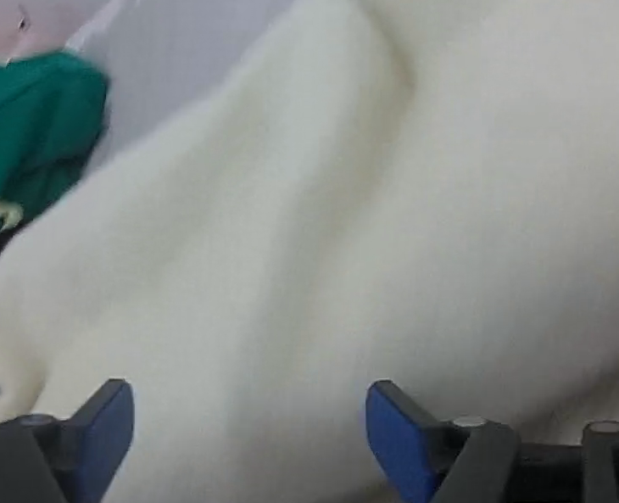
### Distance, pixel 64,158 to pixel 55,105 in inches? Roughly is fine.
about 2 inches

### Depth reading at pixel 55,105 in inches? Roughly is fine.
about 23 inches

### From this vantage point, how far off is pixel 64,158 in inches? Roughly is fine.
about 23 inches

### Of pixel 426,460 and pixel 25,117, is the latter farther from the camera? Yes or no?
yes

